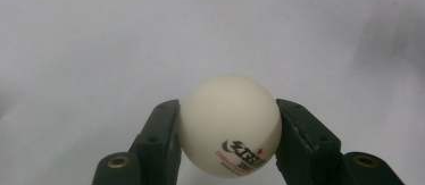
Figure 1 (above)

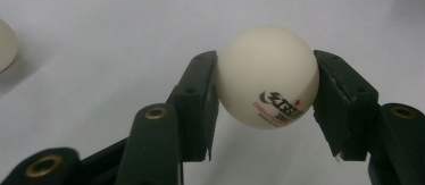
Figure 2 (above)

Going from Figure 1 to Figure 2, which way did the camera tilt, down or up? down
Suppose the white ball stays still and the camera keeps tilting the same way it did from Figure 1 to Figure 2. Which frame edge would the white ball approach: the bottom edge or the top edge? the top edge
